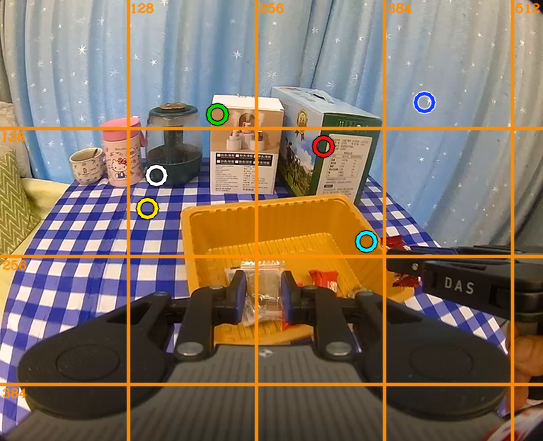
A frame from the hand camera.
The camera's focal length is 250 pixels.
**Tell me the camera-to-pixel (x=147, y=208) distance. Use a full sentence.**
The estimated depth of pixel (x=147, y=208) from the camera is 0.449 m.

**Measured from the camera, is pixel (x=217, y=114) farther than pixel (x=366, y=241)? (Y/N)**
Y

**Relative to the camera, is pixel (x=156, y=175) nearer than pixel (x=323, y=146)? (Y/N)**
N

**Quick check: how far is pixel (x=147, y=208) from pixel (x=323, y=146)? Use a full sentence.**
The actual distance between pixel (x=147, y=208) and pixel (x=323, y=146) is close to 0.340 m.

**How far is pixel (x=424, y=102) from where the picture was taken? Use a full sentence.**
Relative to the camera, pixel (x=424, y=102) sits at a depth of 0.634 m.

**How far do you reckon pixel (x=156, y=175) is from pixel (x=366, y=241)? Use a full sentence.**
The distance of pixel (x=156, y=175) from pixel (x=366, y=241) is about 0.427 m.

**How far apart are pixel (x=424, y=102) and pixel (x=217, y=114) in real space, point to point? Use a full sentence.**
Pixel (x=424, y=102) and pixel (x=217, y=114) are 0.658 m apart.

